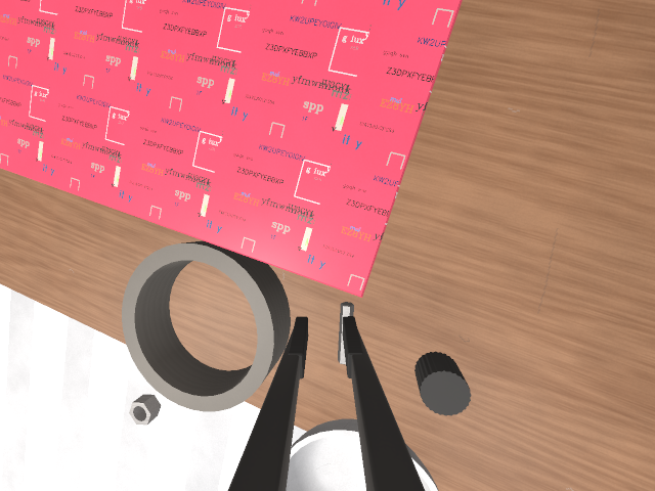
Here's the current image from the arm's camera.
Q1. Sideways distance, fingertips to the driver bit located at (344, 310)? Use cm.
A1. right by 1.0 centimeters

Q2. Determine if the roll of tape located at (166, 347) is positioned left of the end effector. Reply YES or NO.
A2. YES

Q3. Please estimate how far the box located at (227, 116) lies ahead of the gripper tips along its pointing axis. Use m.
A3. 0.012 meters

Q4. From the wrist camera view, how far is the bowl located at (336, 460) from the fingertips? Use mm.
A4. 92 millimeters

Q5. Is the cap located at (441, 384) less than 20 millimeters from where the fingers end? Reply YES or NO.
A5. NO

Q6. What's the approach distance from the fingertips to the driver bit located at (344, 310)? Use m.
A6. 0.015 meters

